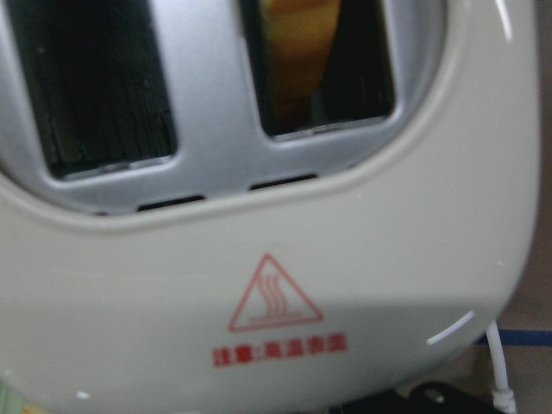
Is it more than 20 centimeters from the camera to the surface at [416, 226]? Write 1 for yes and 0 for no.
0
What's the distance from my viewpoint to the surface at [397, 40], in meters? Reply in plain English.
Along the camera's viewing axis, the surface at [397, 40] is 0.074 meters out.
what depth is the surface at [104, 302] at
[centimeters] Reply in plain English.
In this image, the depth of the surface at [104, 302] is roughly 7.7 centimeters.
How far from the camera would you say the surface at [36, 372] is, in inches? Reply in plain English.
The surface at [36, 372] appears at a camera distance of 3.2 inches.
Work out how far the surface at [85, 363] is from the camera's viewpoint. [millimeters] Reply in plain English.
The depth of the surface at [85, 363] is 79 millimeters.
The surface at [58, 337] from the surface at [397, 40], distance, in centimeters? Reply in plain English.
The vector from the surface at [58, 337] to the surface at [397, 40] has a length of 8.7 centimeters.
